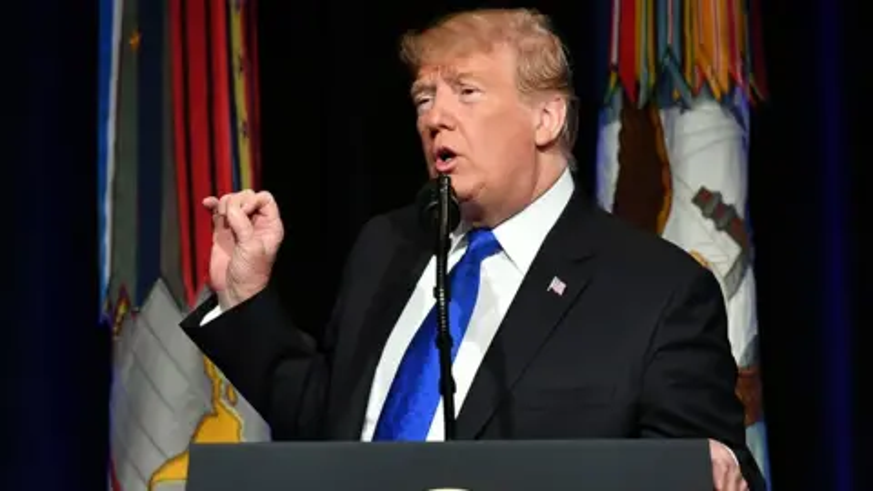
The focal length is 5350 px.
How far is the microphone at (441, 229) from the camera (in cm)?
596.2
